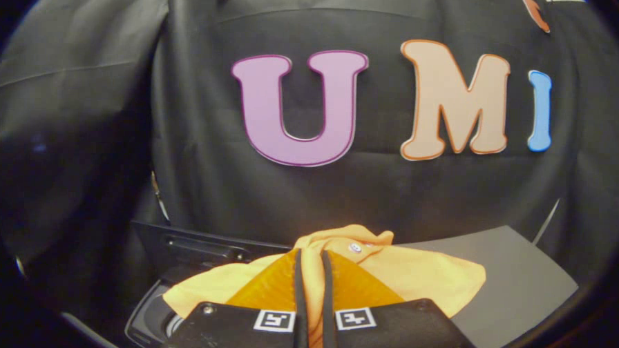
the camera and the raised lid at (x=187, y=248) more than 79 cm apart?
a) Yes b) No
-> b
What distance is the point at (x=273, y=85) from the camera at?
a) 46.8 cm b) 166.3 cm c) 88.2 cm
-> a
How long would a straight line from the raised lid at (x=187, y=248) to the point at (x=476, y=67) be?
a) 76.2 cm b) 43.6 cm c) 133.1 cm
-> a
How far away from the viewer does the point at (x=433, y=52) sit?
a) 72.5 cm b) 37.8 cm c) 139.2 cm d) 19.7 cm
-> b
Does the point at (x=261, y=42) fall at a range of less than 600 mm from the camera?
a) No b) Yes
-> b
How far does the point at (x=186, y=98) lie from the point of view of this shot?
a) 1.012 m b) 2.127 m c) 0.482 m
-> c
